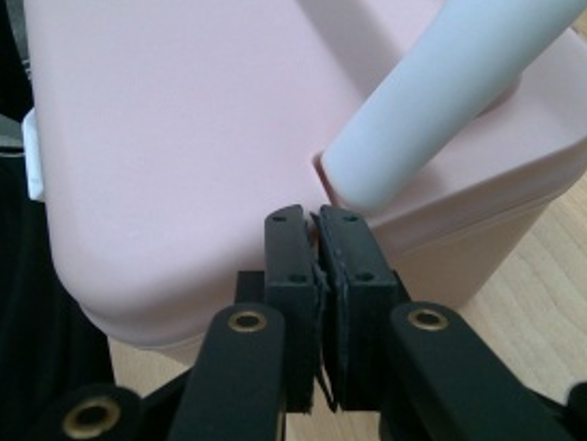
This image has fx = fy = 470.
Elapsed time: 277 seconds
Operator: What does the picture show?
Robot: It shows a black gripper in front of a pale pink lidded box with a light-colored handle on a wooden surface.
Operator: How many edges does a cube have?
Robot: Twelve edges
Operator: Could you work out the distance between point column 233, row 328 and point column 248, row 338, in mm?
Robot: Approximately 4 millimeters.
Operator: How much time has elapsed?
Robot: 277 seconds
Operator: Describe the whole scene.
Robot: A pale pink box with a lid and a pale bluish-white handle sits on a light wooden surface. A black gripper reaches in from the bottom, with its jaws close together near the handle. A white latch-like piece and dark material are visible on the left.
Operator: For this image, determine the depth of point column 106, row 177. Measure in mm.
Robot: Approximately 129 millimeters.
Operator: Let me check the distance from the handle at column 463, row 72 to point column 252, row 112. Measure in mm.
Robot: Approximately 59 millimeters.
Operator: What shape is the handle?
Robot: The visible part is a smooth, rounded cylinder.
